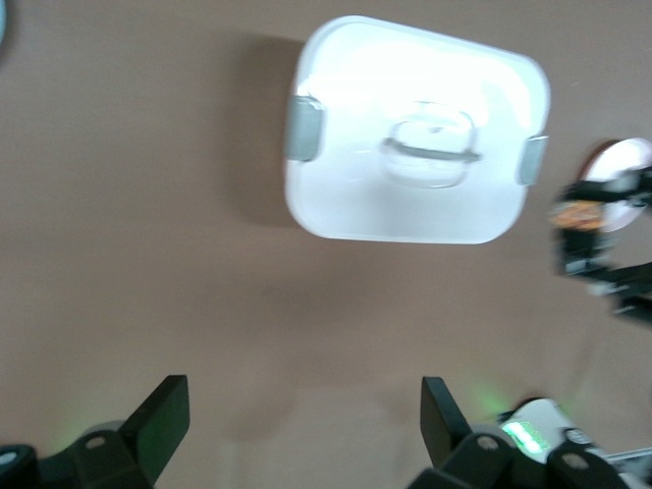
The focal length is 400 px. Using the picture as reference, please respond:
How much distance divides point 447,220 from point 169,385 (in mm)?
440

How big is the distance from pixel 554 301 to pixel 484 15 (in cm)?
58.9

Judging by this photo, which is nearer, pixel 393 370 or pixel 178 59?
pixel 178 59

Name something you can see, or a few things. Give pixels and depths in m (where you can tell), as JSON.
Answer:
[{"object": "switch", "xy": [583, 214]}, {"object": "box", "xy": [336, 195], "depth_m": 0.450}]

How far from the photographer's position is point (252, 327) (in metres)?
0.643

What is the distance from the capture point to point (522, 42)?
24.78 inches

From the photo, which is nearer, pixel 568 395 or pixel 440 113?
pixel 440 113

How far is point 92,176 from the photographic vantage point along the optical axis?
0.503m

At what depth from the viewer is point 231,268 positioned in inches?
23.62

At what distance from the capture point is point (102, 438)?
106 millimetres

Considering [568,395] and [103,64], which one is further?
[568,395]

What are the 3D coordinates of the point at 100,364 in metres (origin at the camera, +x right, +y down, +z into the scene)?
(-0.342, 0.172, 0.585)

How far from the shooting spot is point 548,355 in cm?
90.2

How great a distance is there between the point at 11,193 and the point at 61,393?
300 millimetres

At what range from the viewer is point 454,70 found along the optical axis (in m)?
0.447

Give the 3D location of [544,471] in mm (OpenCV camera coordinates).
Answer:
(55, 57, 100)

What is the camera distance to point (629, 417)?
1.100m

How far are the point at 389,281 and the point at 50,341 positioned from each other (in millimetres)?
526
